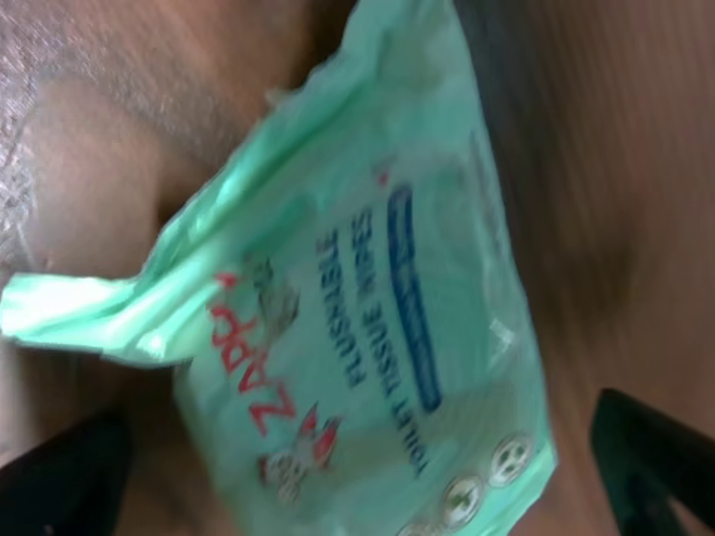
How much farther away does the spot at pixel (638, 244) sit than the spot at pixel (307, 509)?
Answer:
5.6 cm
What distance is there between the spot at pixel (307, 509) and the spot at pixel (507, 346)?
Answer:
5.0 cm
Say which is nearer to the lens: the spot at pixel (237, 478) or the spot at pixel (507, 346).
Answer:
the spot at pixel (237, 478)
I'm trying to figure out if the spot at pixel (201, 233) or the spot at pixel (483, 283) is closer to the camera. Which?
Answer:
the spot at pixel (201, 233)
